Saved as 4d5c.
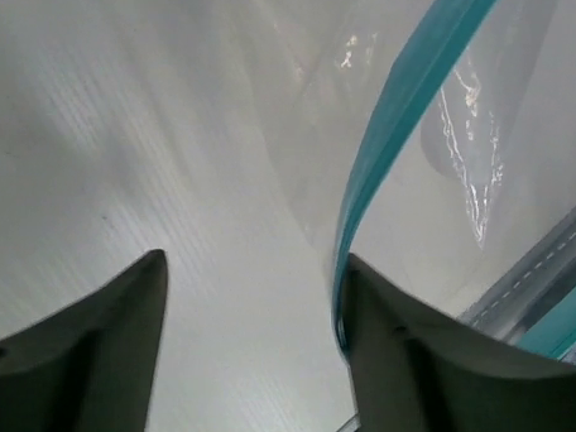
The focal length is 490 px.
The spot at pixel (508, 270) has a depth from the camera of 40.6 cm.
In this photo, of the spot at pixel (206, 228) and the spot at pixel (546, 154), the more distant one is the spot at pixel (546, 154).
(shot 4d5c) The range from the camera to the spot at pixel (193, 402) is 27.1 cm.
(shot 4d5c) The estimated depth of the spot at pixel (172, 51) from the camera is 22.2 cm.
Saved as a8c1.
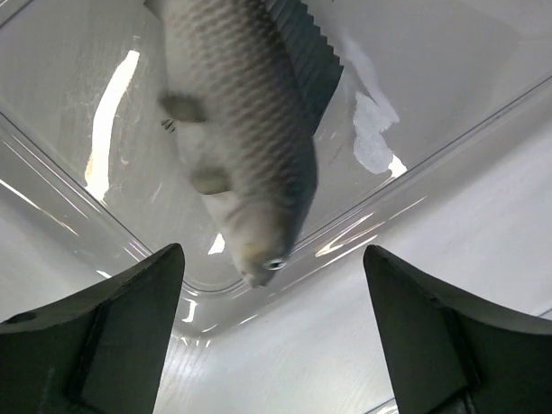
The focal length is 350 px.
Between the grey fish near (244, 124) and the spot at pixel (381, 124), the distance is 9.5 cm.
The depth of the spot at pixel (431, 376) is 8.6 cm.
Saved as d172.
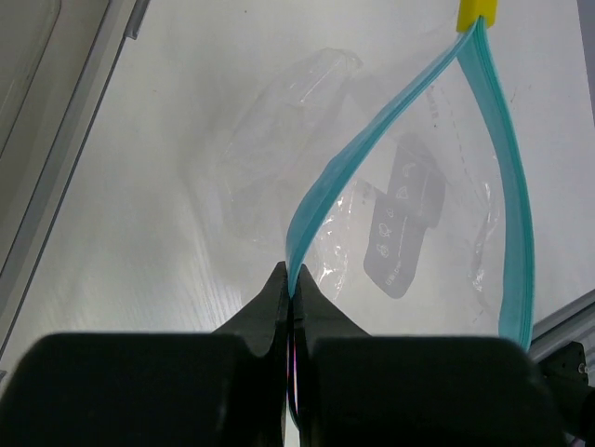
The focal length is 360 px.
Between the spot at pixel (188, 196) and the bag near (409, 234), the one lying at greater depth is the bag near (409, 234).
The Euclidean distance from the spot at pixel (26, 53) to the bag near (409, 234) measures 35.8 cm.
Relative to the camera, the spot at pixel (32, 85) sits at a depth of 24.8 cm.
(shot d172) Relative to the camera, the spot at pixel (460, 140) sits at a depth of 41.8 cm.
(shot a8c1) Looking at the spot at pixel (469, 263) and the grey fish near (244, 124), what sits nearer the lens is the grey fish near (244, 124).
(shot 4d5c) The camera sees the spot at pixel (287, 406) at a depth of 30.9 cm.
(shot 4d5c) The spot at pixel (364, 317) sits 11.6 cm from the camera.
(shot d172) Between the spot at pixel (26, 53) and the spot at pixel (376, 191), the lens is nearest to the spot at pixel (26, 53).
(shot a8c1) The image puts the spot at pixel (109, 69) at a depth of 16.4 cm.
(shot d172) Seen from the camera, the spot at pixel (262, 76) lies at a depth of 31.8 cm.
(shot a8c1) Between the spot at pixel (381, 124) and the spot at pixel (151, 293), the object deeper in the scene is the spot at pixel (381, 124).
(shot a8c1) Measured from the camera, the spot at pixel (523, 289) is 28.0 cm away.
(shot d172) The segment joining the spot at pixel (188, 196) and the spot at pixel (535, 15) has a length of 50.9 cm.
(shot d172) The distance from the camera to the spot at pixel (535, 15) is 47.4 cm.
